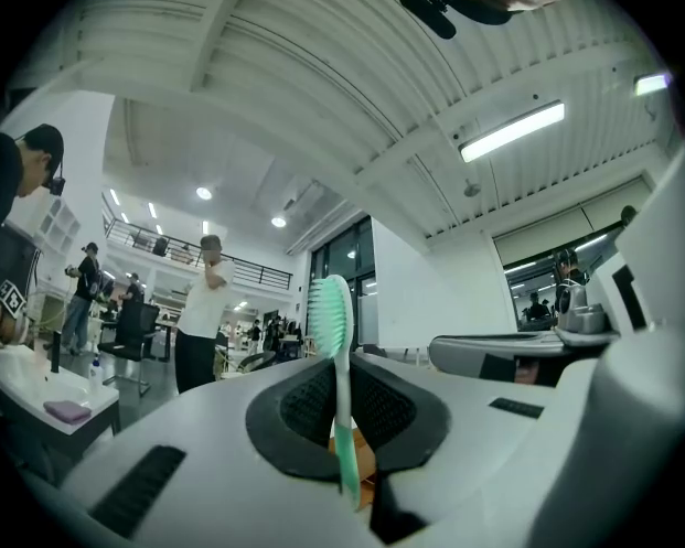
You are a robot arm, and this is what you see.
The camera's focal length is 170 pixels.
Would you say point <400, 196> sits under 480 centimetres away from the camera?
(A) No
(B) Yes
(B) Yes

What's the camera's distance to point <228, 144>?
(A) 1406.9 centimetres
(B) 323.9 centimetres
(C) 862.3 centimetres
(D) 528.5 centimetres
(B) 323.9 centimetres

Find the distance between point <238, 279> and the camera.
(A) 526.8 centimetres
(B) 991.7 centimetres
(A) 526.8 centimetres

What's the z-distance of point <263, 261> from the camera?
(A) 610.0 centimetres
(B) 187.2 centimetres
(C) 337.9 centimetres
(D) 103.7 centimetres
(A) 610.0 centimetres

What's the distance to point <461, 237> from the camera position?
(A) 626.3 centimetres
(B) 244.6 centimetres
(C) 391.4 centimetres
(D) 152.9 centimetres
(B) 244.6 centimetres

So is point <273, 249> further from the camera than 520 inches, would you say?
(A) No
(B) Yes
(A) No

